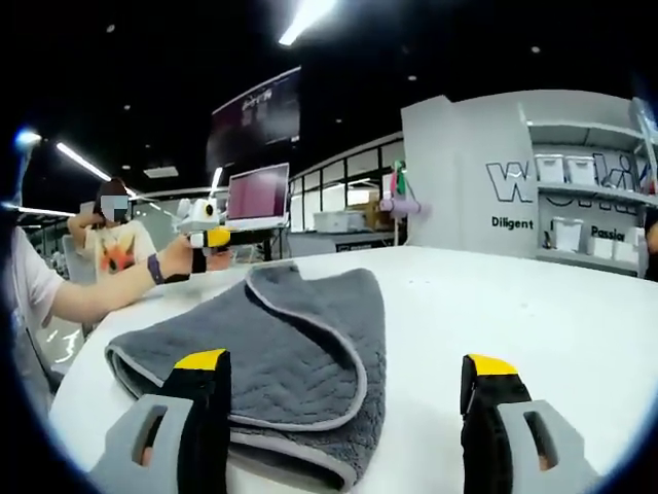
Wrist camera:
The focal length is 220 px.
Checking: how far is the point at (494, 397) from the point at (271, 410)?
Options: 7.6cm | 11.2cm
11.2cm
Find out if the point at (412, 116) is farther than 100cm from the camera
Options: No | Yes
Yes
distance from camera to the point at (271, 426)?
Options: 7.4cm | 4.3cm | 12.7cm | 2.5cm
7.4cm
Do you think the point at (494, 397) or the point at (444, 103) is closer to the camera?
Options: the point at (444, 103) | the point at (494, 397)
the point at (494, 397)
